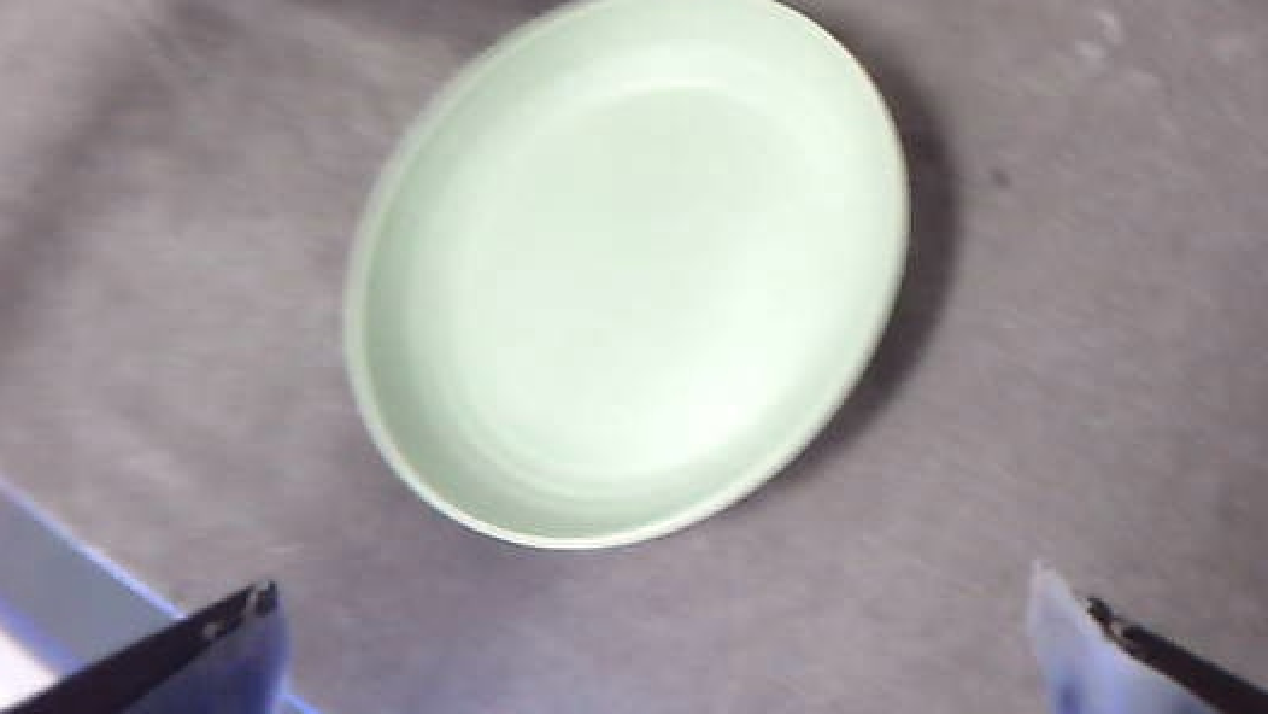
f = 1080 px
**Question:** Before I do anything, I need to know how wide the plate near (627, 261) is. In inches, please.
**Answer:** roughly 7.8 inches

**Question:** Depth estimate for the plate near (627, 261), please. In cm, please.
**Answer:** Around 38.0 centimeters.

